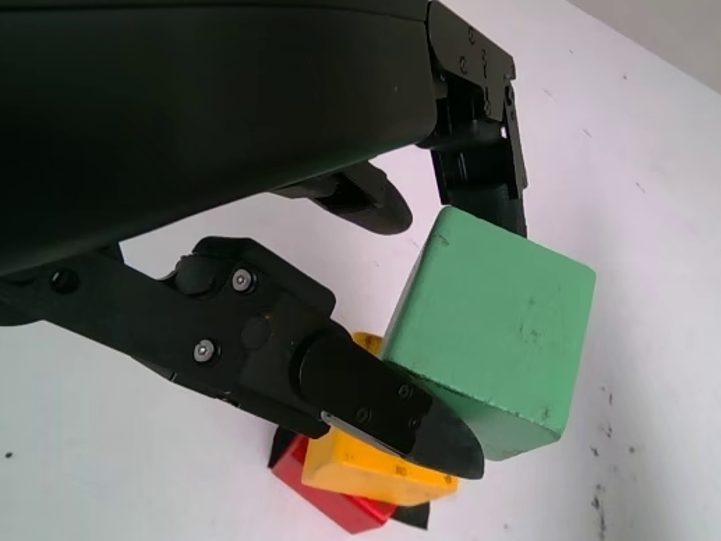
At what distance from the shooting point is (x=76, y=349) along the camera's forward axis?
0.26 meters

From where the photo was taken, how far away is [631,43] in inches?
23.67

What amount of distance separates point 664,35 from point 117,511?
663mm

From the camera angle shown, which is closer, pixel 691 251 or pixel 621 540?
pixel 621 540

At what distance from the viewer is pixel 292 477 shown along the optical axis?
0.25 meters

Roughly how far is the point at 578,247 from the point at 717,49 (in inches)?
14.08

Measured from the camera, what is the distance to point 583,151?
1.530 feet

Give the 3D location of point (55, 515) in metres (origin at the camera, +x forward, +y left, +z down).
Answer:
(0.231, 0.124, 0.100)

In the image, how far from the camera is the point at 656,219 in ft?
1.54

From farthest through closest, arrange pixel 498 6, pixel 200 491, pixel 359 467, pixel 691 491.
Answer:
pixel 498 6, pixel 691 491, pixel 200 491, pixel 359 467

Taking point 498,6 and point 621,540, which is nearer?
point 621,540

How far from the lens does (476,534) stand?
0.29 metres

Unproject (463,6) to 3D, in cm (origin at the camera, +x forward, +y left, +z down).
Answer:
(49.3, -9.5, -24.4)

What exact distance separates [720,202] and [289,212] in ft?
1.45

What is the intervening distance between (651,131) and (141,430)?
51.7cm

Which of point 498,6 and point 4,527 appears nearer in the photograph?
point 4,527

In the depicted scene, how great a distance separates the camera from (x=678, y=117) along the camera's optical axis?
56.0 cm

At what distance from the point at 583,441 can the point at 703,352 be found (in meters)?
0.16

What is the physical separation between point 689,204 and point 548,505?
33.6 centimetres

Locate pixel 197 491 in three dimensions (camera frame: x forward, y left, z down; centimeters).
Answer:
(25.2, 7.3, 9.9)

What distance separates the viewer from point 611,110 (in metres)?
0.51

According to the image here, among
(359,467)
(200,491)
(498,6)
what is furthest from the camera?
(498,6)

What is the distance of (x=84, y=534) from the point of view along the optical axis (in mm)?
231
